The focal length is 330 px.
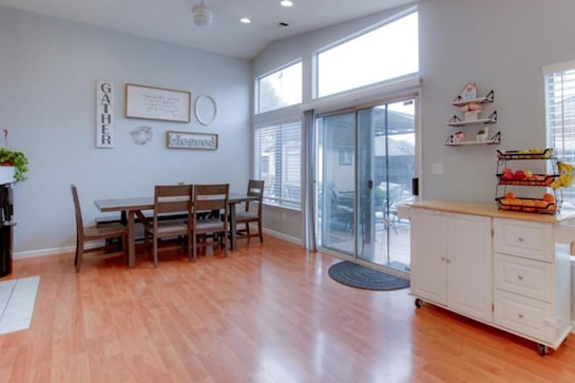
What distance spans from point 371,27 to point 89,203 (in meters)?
4.52

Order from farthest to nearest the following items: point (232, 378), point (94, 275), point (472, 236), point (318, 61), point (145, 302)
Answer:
1. point (318, 61)
2. point (94, 275)
3. point (145, 302)
4. point (472, 236)
5. point (232, 378)

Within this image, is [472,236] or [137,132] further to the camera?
[137,132]

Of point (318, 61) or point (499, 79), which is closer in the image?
point (499, 79)

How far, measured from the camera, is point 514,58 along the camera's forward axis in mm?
2543

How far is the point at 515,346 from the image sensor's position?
2.15 meters

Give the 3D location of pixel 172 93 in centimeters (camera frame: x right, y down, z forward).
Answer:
(-186, -160, 539)

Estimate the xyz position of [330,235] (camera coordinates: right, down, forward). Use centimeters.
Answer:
(63, 63, 465)

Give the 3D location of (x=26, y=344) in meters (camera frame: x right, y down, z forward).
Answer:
(-1.77, 1.04, 2.34)

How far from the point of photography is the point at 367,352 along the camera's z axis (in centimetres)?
213

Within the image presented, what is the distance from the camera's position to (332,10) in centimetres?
376

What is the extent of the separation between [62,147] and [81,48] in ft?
4.66

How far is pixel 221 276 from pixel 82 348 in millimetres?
1538

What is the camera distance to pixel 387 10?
358 cm

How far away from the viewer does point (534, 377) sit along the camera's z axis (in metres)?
1.83

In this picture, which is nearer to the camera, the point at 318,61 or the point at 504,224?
the point at 504,224

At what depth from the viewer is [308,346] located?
223 cm

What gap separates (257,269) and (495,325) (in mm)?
2467

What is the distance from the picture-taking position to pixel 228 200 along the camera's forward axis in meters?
4.47

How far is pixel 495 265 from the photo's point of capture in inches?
89.5

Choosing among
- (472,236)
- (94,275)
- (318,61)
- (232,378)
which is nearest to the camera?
(232,378)

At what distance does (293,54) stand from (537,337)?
4.62 m

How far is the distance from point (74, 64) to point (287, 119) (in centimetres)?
308
